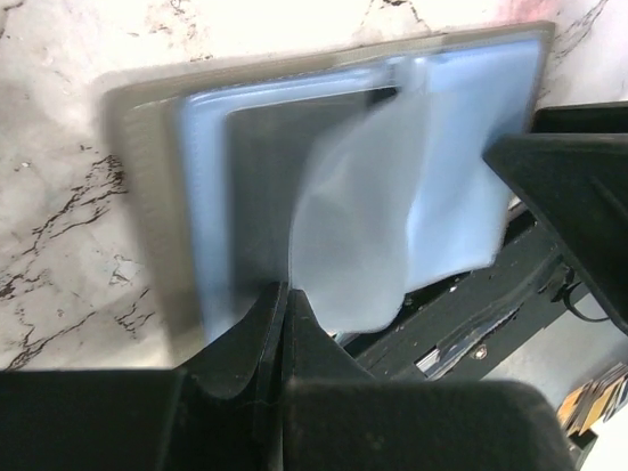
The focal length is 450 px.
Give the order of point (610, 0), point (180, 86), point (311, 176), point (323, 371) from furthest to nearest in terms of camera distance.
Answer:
point (610, 0), point (311, 176), point (180, 86), point (323, 371)

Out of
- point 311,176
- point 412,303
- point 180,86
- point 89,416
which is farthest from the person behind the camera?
point 412,303

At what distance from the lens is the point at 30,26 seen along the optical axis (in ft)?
0.280

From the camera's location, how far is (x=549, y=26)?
16.9cm

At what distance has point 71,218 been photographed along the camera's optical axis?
108 millimetres

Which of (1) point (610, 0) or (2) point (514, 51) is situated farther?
(1) point (610, 0)

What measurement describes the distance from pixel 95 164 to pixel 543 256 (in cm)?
25.8

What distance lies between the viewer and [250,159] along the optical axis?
0.410ft

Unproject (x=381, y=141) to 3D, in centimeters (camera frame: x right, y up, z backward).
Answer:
(2.2, 3.0, -14.4)

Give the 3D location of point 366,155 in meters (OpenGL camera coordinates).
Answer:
(0.017, 0.026, -0.144)

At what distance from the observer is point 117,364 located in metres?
0.139

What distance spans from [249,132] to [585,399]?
590 millimetres

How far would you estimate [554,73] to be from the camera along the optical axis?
0.186m

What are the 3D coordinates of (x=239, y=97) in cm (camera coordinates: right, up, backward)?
(-1.9, 3.5, -11.5)

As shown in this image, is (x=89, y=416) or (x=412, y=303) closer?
(x=89, y=416)

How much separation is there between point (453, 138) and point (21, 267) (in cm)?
14.1

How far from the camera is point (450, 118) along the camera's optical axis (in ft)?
0.516

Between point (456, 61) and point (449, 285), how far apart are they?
0.125 meters

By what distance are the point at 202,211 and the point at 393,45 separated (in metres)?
0.075

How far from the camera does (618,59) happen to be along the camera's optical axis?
20.7cm

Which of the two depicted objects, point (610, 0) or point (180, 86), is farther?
point (610, 0)

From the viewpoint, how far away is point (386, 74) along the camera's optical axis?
0.136m
